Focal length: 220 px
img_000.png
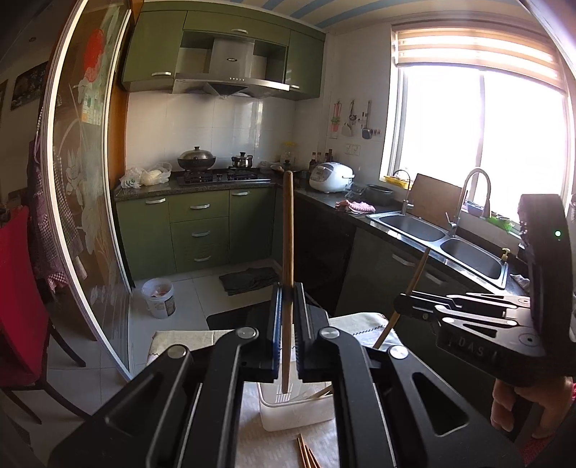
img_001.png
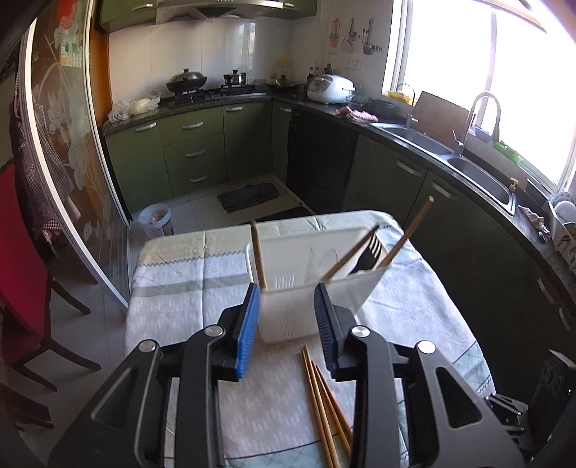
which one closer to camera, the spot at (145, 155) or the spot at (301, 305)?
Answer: spot at (301, 305)
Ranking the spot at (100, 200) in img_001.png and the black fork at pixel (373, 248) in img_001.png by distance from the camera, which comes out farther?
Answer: spot at (100, 200) in img_001.png
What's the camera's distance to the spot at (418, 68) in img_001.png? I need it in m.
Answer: 1.00
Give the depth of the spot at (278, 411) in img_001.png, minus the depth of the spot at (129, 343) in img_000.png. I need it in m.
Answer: -0.77
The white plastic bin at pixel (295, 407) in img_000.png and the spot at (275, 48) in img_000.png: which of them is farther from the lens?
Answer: spot at (275, 48) in img_000.png
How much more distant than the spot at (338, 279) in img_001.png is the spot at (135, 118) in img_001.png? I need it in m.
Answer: 0.90
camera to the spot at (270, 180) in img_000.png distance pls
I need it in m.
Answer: 1.79
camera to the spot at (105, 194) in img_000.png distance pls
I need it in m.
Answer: 1.04
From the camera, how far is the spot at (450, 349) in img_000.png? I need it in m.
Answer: 0.09
